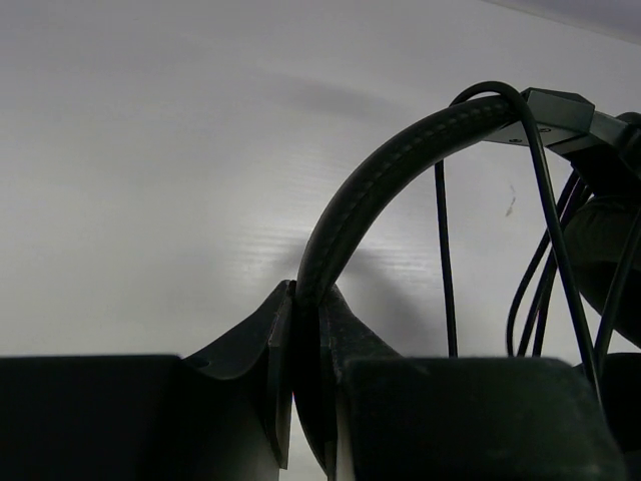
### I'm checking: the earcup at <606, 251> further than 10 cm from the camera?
Yes

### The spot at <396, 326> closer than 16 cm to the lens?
No

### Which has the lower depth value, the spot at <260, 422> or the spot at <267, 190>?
The spot at <260, 422>

